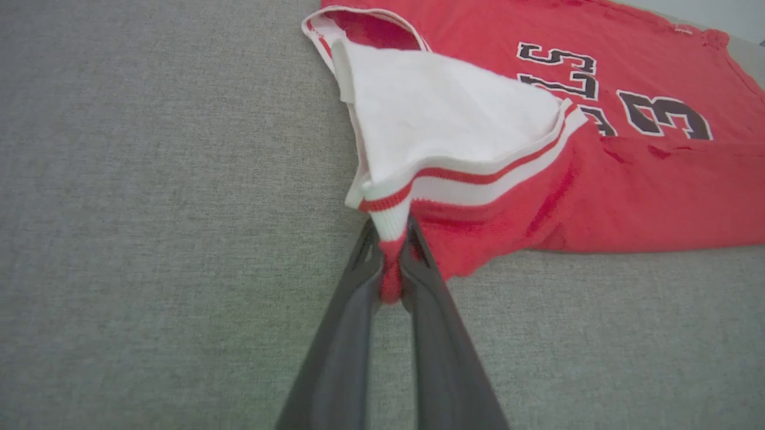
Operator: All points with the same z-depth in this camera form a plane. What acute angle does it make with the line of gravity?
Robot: 69°.
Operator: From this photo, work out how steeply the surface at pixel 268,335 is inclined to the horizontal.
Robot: 0°.
